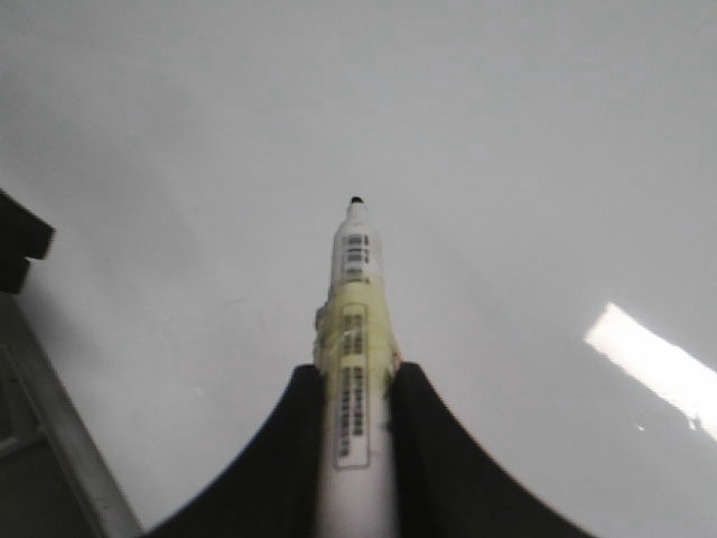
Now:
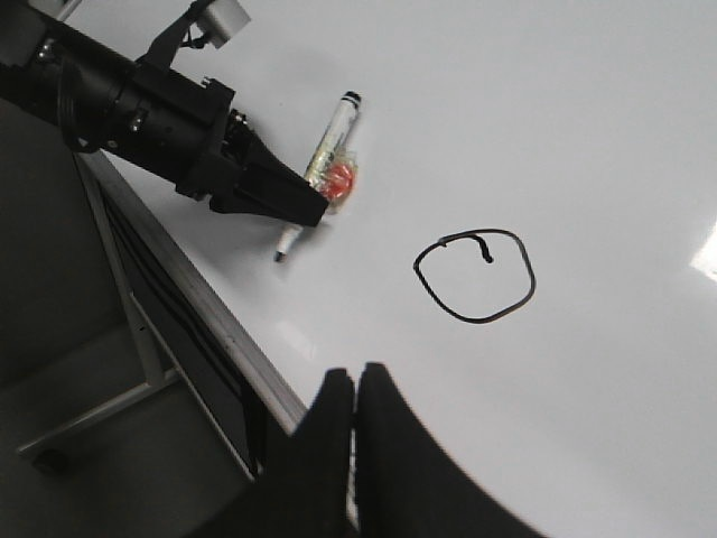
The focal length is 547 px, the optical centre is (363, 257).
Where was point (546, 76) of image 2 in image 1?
[493, 233]
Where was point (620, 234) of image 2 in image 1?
[559, 440]
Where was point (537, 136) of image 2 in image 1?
[479, 301]
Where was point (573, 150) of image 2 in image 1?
[516, 327]
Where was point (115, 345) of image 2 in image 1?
out of view
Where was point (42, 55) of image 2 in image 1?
moved
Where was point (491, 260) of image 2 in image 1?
hidden
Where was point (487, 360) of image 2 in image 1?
out of view
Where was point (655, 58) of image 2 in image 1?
[610, 239]
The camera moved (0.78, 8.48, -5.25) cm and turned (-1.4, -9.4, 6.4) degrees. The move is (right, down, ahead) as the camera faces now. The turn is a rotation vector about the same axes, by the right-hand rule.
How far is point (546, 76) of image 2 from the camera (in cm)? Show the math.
Match in image 1: (493, 233)
Lens distortion: small
With the camera's turn undone = (493, 233) rotated by (1.4, 9.4, -6.4) degrees = (588, 198)
Parallax in y = 198 - 76 = 122 px
Pixels from centre = 198 - 257 = -59 px
Depth = (focal length * move down - pixels from centre * move ahead) / parallax = (547 * 8.48 - (-59) * (-5.25)) / 122 = (4638.56 - 309.75) / 122 = 4328.81 / 122 = 35.5 cm
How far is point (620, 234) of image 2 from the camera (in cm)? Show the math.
Match in image 1: (559, 440)
Lens distortion: small
With the camera's turn undone = (559, 440) rotated by (1.4, 9.4, -6.4) degrees = (686, 409)
Parallax in y = 409 - 234 = 175 px
Pixels from centre = 409 - 257 = 152 px
Depth = (focal length * move down - pixels from centre * move ahead) / parallax = (547 * 8.48 - 152 * (-5.25)) / 175 = (4638.56 - (-798)) / 175 = 5436.56 / 175 = 31.1 cm
